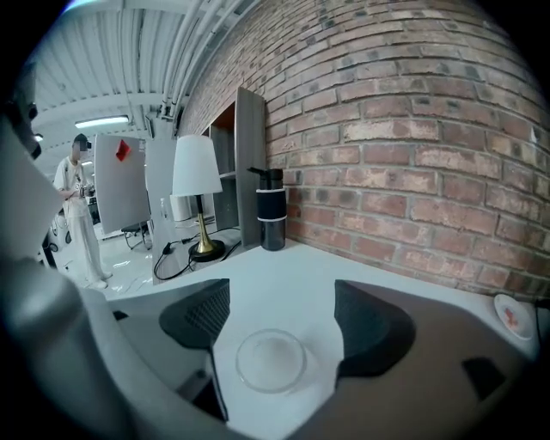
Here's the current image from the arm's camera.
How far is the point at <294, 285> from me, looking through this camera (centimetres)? Approximately 26.1 centimetres
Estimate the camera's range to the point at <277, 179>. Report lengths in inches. Approximately 14.1 inches
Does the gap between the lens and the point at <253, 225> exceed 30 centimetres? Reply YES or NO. YES
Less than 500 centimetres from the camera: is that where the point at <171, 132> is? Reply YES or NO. YES
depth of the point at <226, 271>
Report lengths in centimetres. Approximately 30.9 centimetres
